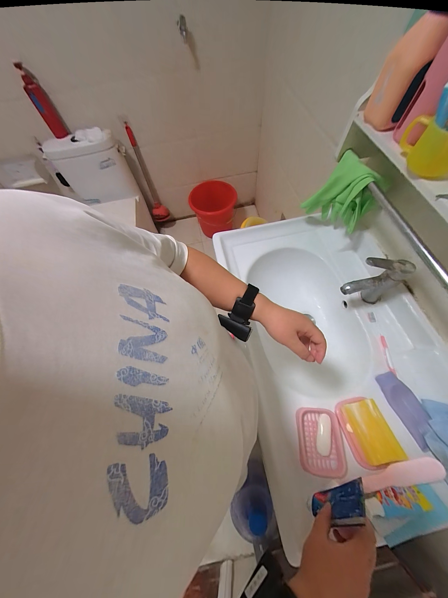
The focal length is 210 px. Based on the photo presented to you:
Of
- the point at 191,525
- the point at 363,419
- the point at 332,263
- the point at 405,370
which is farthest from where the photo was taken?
the point at 332,263

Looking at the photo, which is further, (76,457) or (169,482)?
(169,482)

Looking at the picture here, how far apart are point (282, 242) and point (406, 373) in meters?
0.49

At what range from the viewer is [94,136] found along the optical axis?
1.05 meters

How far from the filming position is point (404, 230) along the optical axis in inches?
16.14

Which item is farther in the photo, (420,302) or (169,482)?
(420,302)

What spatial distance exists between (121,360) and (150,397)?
0.129 feet

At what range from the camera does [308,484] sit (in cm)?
43.2

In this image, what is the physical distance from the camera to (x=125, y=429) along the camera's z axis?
15.1 cm

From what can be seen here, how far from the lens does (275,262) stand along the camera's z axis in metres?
0.72

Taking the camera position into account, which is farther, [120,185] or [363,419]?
[120,185]

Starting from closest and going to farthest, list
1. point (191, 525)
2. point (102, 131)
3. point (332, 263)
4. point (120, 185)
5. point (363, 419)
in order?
point (191, 525), point (363, 419), point (332, 263), point (102, 131), point (120, 185)

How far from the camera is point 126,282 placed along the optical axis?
7.81 inches

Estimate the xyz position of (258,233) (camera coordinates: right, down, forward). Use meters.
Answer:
(0.120, -0.225, 0.708)

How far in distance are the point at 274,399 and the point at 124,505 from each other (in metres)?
0.44

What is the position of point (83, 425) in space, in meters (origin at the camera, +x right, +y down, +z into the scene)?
(-0.092, 0.084, 0.136)

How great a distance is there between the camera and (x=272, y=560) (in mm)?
306

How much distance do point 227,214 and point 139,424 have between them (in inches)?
58.20

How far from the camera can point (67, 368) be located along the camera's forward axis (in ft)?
0.46

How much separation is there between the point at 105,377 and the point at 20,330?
0.06 m

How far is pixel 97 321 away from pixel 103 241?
0.09 m

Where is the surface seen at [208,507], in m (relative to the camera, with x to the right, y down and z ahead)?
(-0.013, 0.173, 0.171)

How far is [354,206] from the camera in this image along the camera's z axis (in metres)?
0.54
